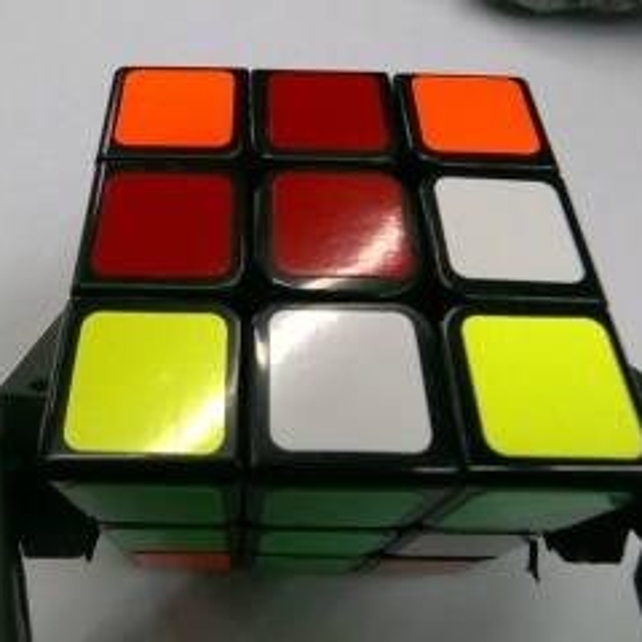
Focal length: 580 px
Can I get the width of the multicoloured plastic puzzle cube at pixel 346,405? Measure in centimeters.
Approximately 6.2cm

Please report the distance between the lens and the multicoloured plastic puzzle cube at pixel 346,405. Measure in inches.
Approximately 2.4in

